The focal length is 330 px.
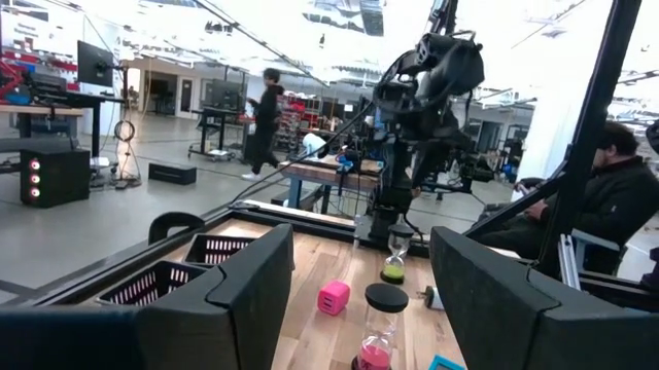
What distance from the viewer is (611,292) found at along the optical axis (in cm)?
69.7

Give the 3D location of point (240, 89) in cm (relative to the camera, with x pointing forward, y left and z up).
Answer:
(444.8, 122.2, 132.8)

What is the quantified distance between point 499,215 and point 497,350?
727 millimetres

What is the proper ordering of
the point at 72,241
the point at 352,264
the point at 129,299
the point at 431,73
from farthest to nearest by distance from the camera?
the point at 72,241 → the point at 352,264 → the point at 431,73 → the point at 129,299

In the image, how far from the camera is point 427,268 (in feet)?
2.224

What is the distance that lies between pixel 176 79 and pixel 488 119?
4.193 metres

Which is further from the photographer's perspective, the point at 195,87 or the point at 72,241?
the point at 195,87

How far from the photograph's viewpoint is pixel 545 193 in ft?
2.277

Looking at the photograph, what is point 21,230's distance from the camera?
2.287 meters

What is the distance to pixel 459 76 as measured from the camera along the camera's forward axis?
0.478m

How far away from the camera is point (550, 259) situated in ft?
2.330

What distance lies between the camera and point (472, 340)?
81 millimetres

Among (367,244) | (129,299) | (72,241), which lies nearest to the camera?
(129,299)

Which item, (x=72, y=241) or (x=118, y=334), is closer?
(x=118, y=334)

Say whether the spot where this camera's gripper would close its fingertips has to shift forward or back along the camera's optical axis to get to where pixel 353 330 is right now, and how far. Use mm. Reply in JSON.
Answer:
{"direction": "forward", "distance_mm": 335}

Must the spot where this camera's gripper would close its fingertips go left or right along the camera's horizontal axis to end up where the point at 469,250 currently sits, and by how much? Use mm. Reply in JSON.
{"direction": "right", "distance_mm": 25}

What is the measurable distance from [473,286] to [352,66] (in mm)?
4625

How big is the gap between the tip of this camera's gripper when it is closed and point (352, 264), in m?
0.551

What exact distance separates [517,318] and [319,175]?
1771 millimetres

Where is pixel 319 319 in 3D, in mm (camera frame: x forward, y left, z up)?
(460, 17, -180)

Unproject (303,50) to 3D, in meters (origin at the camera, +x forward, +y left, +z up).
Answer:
(4.451, 0.384, 1.853)

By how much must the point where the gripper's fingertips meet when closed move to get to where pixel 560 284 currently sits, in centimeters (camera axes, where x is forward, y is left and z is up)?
(-4.2, -3.6, 0.0)

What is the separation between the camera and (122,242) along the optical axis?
91.95 inches

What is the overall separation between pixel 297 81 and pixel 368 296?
4.596 m

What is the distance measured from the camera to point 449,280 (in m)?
0.092

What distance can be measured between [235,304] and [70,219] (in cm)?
324.3

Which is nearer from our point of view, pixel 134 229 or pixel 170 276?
pixel 170 276
